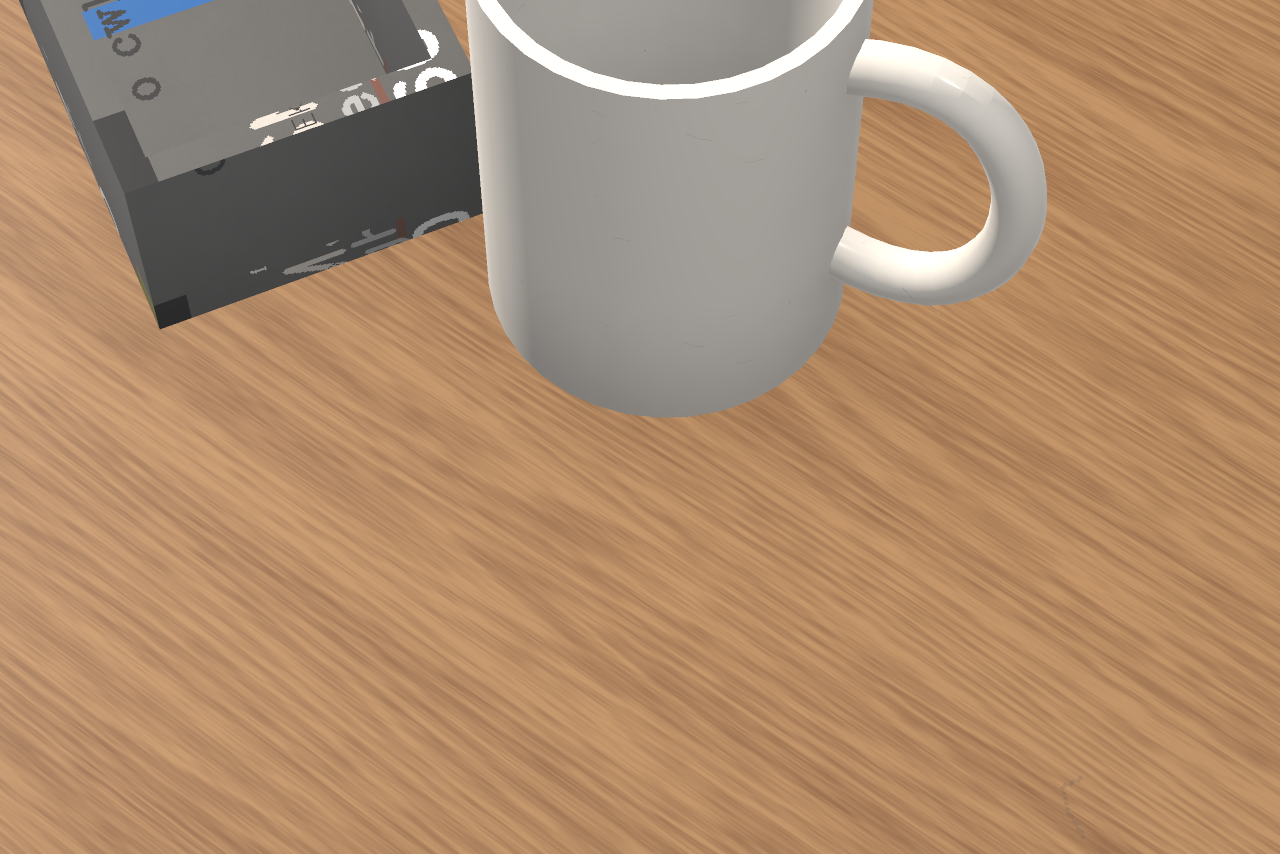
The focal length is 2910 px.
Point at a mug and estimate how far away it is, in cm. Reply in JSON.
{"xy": [709, 188], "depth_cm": 49.6}
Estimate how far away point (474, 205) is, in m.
0.580
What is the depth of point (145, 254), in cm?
54.8
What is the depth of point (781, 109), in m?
0.484
